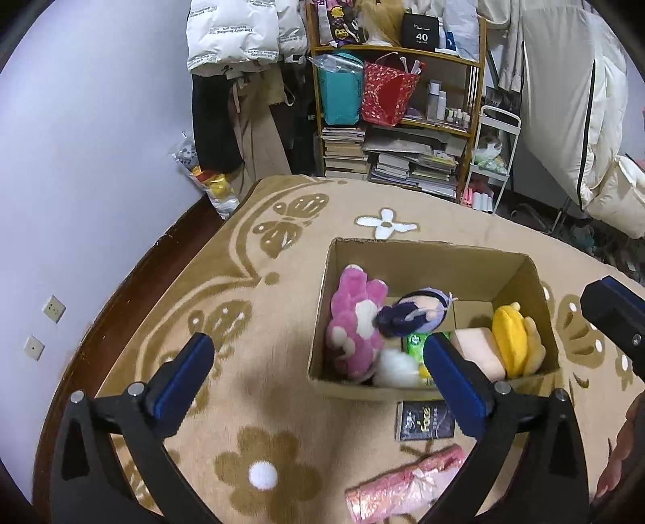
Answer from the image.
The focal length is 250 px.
Query: Say the depth of the yellow bear at (512, 338). [millimeters]
Result: around 174 mm
Query: Say the depth of the peach cushion at (477, 350). [millimeters]
Result: around 210 mm
Query: Say the depth of the white cart at (491, 161). [millimeters]
Result: around 819 mm
Query: Say the depth of the pink plush at (355, 318). [millimeters]
Result: around 244 mm
Query: Say the depth of the white plush at (395, 369). [millimeters]
Result: around 217 mm
Query: Say the depth of the purple-haired doll at (415, 312). [millimeters]
Result: around 222 mm
Query: Of the two, the surface at (288, 188) and the open cardboard box at (427, 247), which one is farther back?
Result: the surface at (288, 188)
Query: From this vantage point, how far off is the wooden shelf at (437, 126) (millimeters)?
Result: around 834 mm
